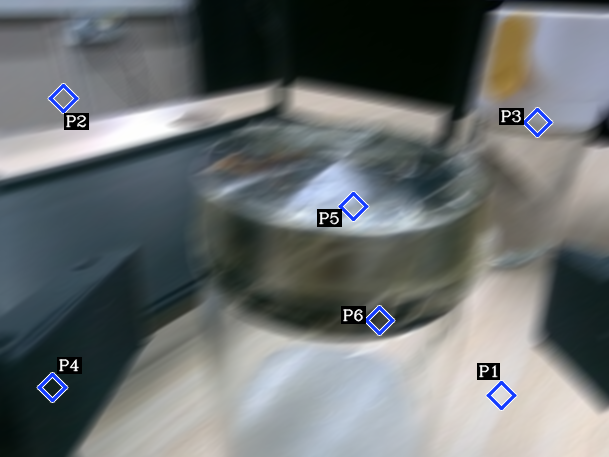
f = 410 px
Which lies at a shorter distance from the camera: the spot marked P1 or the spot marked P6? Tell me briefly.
Should be the spot marked P6.
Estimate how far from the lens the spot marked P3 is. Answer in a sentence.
The spot marked P3 sits about 18.9 centimeters away.
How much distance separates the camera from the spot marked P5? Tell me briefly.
Maybe 6.3 centimeters.
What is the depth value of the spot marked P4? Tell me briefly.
6.1 centimeters or so.
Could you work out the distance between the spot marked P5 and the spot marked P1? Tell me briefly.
Roughly 14.1 centimeters.
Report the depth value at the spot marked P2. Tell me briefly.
147.7 centimeters.
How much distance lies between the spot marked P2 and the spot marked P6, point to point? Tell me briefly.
approx 172.7 centimeters
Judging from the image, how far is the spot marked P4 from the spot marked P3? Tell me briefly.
Close to 20.6 centimeters.
